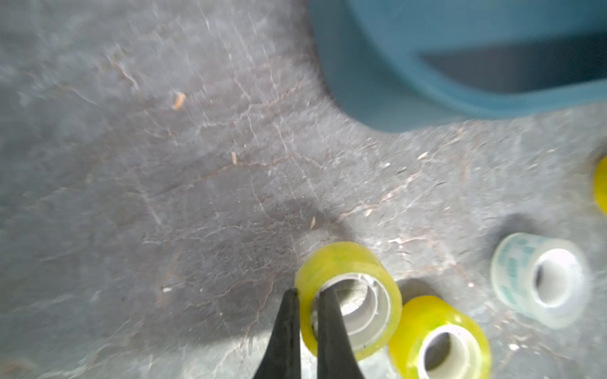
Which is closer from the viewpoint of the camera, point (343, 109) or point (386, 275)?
point (386, 275)

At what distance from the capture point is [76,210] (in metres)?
0.103

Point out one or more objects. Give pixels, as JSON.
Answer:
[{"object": "clear roll", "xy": [538, 278]}]

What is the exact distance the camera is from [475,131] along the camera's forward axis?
0.451 ft

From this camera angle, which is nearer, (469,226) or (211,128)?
(211,128)

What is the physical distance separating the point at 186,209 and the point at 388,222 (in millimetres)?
113

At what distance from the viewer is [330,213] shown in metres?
0.121

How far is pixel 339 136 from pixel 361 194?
3.4cm

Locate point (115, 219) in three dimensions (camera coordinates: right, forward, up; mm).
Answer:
(-94, 105, -16)

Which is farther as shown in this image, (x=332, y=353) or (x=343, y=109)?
(x=343, y=109)

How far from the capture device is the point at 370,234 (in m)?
0.124

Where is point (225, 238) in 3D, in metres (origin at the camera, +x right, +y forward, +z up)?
(-0.042, 0.112, -0.027)

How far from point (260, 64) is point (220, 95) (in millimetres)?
28

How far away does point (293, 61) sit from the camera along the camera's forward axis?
12.1 cm

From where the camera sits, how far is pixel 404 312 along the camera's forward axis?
4.84 inches

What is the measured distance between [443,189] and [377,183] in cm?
4.4

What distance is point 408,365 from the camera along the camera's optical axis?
11.1 centimetres

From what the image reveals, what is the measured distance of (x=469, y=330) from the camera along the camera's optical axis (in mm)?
112
